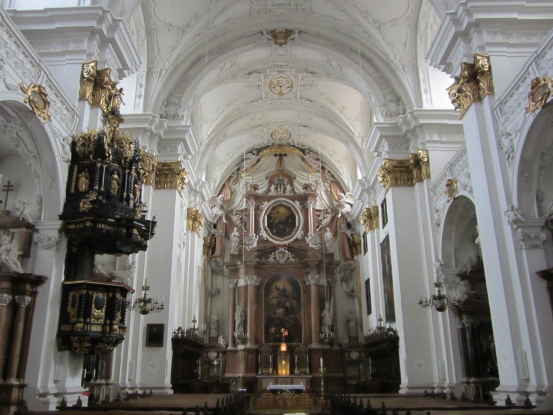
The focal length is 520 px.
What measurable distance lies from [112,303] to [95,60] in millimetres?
4651

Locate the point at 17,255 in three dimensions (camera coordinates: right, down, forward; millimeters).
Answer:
(-4308, 793, 8612)

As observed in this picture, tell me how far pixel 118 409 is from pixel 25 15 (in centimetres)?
755

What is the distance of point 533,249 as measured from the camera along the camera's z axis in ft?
29.0

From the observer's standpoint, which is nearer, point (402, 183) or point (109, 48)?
point (109, 48)

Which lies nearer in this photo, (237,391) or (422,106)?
(237,391)

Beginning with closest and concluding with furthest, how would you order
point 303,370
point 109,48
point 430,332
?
point 109,48 → point 430,332 → point 303,370

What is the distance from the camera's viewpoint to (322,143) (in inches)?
998

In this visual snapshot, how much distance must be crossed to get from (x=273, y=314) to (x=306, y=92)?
377 inches

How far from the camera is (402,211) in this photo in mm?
15602

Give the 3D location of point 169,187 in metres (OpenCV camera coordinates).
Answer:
(-3.29, -0.60, 15.92)

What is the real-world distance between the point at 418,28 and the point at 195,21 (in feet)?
21.8

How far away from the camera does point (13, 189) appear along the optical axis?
9260 mm

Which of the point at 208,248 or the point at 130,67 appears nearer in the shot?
the point at 130,67

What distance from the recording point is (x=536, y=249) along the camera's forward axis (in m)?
8.83

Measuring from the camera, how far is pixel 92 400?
10954 mm

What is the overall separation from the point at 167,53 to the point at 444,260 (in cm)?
1009

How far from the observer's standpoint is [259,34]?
1716cm

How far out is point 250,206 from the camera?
24.7 metres

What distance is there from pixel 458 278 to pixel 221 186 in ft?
49.0

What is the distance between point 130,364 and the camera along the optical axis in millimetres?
13744

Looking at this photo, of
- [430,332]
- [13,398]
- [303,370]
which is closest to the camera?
[13,398]

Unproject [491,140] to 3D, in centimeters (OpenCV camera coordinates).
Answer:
(400, -125, 977)
